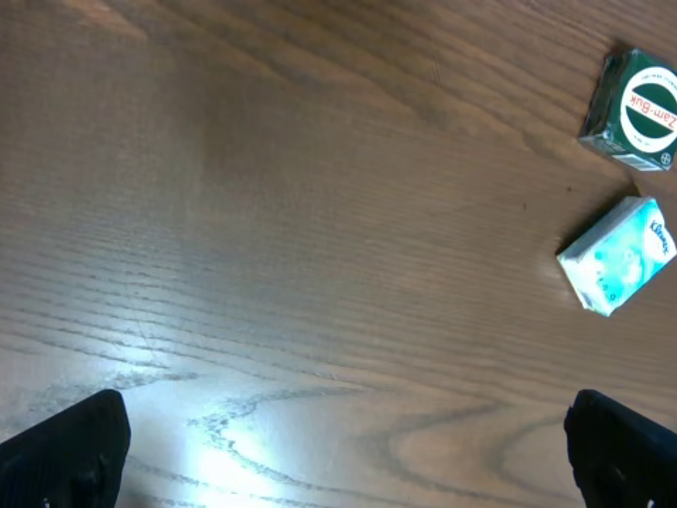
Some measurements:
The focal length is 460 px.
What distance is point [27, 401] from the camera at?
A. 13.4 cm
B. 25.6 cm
B. 25.6 cm
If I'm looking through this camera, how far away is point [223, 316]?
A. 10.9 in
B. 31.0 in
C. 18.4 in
A. 10.9 in
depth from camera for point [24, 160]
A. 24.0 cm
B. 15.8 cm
A. 24.0 cm
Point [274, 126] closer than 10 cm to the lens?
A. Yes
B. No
B. No
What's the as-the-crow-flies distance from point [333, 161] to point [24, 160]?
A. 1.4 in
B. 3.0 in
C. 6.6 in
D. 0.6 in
C. 6.6 in
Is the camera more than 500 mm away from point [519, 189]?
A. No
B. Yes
A. No
